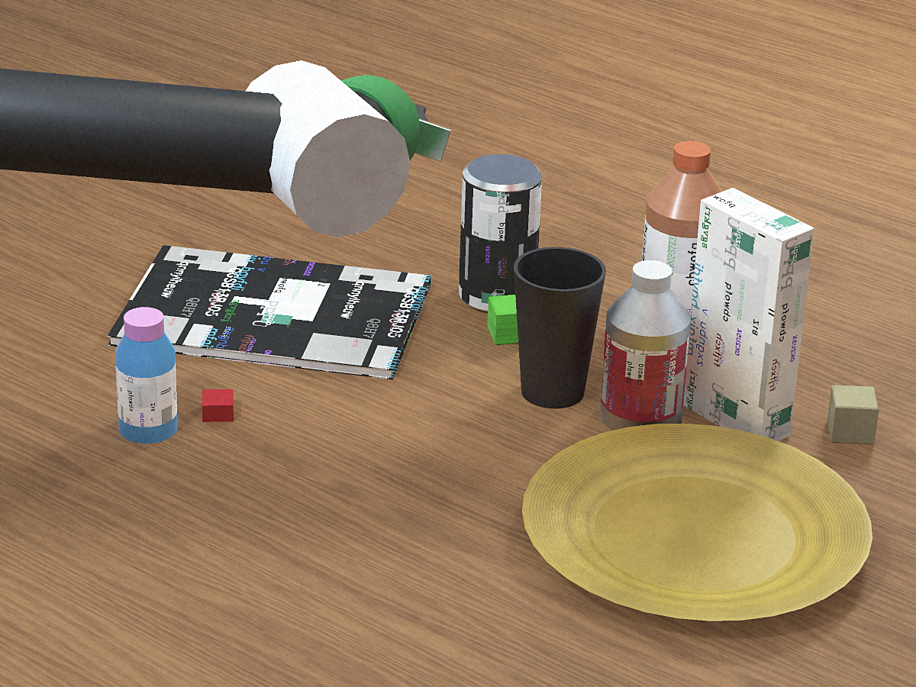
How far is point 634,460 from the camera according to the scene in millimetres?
1859

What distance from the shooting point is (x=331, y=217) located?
148.0 centimetres

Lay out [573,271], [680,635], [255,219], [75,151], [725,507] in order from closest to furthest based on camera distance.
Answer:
[75,151]
[680,635]
[725,507]
[573,271]
[255,219]

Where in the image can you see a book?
(281, 311)

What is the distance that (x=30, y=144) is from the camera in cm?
146.2

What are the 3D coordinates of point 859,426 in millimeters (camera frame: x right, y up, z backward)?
(312, -64, -1900)

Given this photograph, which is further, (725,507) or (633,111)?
(633,111)

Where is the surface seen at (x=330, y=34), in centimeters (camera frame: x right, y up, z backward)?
(-13.4, 32.5, -257.6)

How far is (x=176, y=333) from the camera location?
6.581ft

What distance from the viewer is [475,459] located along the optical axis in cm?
187.4

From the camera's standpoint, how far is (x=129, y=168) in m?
1.476

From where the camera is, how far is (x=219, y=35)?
2.565 metres

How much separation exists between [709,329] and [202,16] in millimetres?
916

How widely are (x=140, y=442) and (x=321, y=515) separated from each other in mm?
171

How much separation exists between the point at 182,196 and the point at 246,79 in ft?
0.873

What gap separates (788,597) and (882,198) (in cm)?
67.4

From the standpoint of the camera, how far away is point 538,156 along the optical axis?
7.663 ft

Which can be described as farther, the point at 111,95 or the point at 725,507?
the point at 725,507
